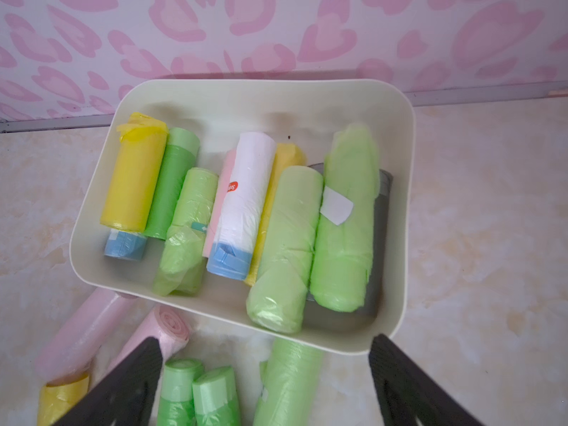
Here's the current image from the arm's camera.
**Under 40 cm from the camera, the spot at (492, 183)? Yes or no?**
yes

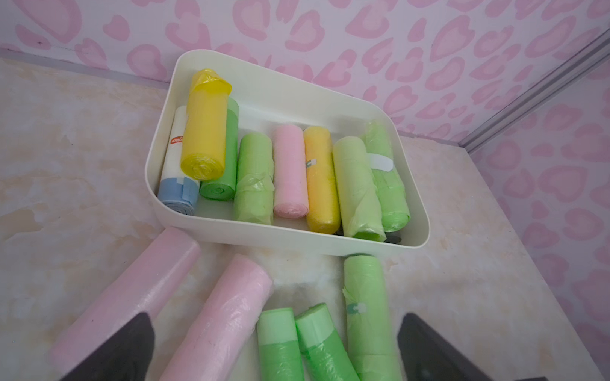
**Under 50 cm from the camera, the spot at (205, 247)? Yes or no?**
yes

